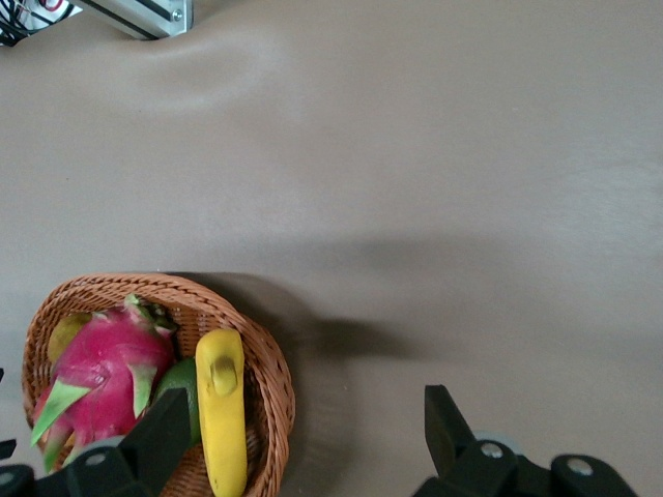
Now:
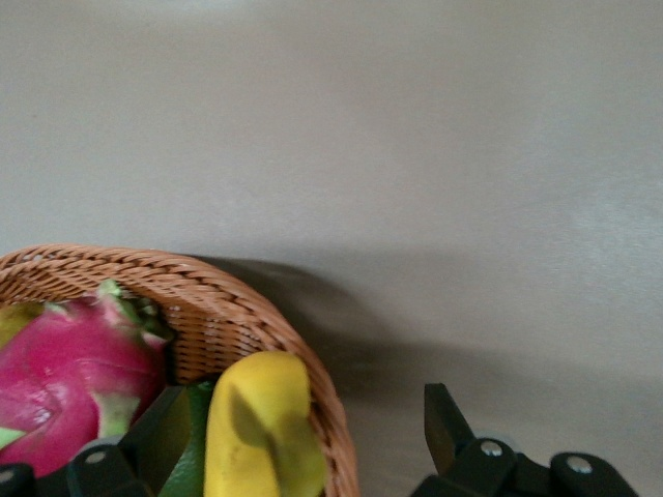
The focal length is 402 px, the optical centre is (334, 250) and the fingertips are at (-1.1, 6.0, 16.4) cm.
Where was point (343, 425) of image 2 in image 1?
[270, 369]
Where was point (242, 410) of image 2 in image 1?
[206, 362]
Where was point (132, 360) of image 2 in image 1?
[150, 344]
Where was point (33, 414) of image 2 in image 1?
[94, 379]
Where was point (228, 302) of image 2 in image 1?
[203, 303]
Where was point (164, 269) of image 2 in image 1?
[164, 285]
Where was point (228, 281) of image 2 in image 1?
[201, 290]
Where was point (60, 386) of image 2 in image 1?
[108, 362]
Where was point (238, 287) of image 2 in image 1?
[207, 293]
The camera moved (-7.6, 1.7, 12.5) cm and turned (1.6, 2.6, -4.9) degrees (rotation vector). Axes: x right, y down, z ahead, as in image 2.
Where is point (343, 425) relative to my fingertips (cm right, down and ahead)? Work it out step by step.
Match in image 1: (270, 369)
Lens distortion: small
Corrected for the turn = (270, 369) rotated by (-1.6, -2.6, 4.9) degrees = (240, 376)
Shift in x = 240 − 343 = -103 px
Pixels from centre = 240 − 334 = -94 px
Depth = (focal length × move right − pixels from centre × move ahead) / shift = (402 × (-7.6) − (-94) × 12.5) / (-103) = (-3055.2 − (-1175)) / (-103) = -1880.2 / (-103) = 18.3 cm
Right of the camera = (x − centre x) × depth / focal length = (343 − 334) × 18.3 / 402 = 0.4 cm
Down from the camera = (y − centre y) × depth / focal length = (425 − 250) × 18.3 / 402 = 8.0 cm
Offset = (right, down, depth) − fingertips = (0.4, 8.0, 18.3) − (-1.1, 6.0, 16.4) = (1.5, 2.0, 1.9) cm
Between the fingers? no
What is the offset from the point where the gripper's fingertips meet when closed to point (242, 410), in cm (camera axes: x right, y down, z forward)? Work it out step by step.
Match in image 1: (206, 362)
Lens distortion: small
Corrected for the turn = (206, 362) rotated by (-1.6, -2.6, 4.9) degrees = (175, 364)
Shift in x = 175 − 242 = -67 px
Pixels from centre = 175 − 334 = -159 px
Depth = (focal length × move right − pixels from centre × move ahead) / shift = (402 × (-7.6) − (-159) × 12.5) / (-67) = (-3055.2 − (-1987.5)) / (-67) = -1067.7 / (-67) = 15.9 cm
Right of the camera = (x − centre x) × depth / focal length = (242 − 334) × 15.9 / 402 = -3.6 cm
Down from the camera = (y − centre y) × depth / focal length = (410 − 250) × 15.9 / 402 = 6.3 cm
Offset = (right, down, depth) − fingertips = (-3.6, 6.3, 15.9) − (-1.1, 6.0, 16.4) = (-2.5, 0.3, -0.5) cm
Between the fingers? maybe
